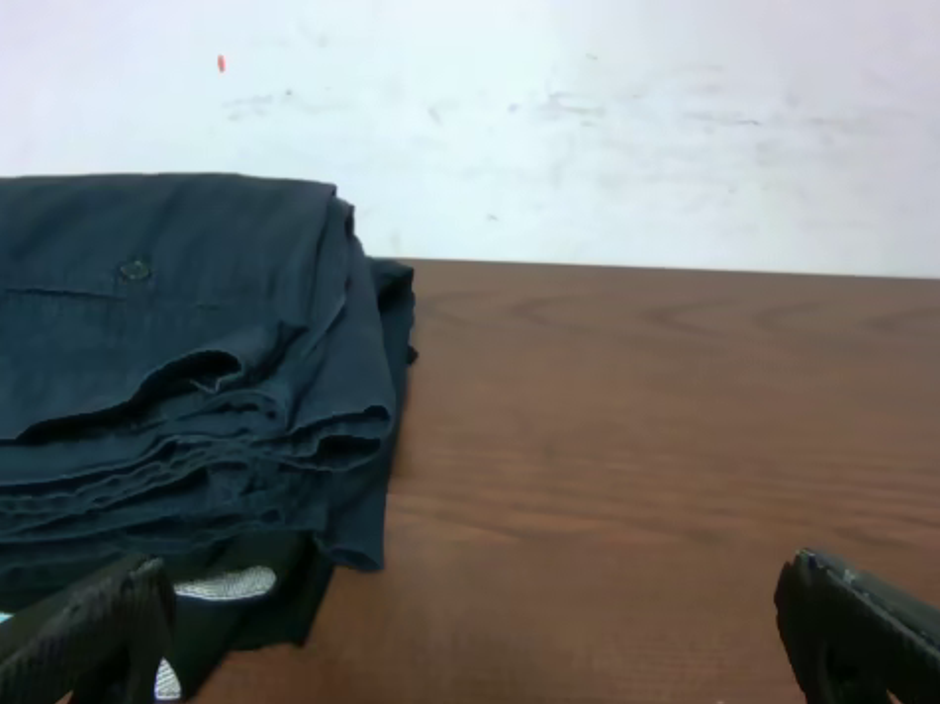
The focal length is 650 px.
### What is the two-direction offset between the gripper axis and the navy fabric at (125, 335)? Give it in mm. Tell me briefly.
Shift 167 millimeters left and 52 millimeters down.

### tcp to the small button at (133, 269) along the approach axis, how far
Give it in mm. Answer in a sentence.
Ignoring sideways offset, the small button at (133, 269) is ahead of the fingertips along the gripper's pointing direction by 245 millimeters.

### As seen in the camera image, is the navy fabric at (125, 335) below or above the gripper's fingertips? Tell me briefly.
The navy fabric at (125, 335) appears above the gripper's fingertips in the camera image.

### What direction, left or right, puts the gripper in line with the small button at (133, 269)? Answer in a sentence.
Compared with the jaws, the small button at (133, 269) is off to the left.

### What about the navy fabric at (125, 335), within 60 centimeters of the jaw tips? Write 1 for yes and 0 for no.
1

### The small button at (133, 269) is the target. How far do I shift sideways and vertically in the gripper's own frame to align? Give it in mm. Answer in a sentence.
It's 178 millimeters left and 33 millimeters down in the gripper's frame.

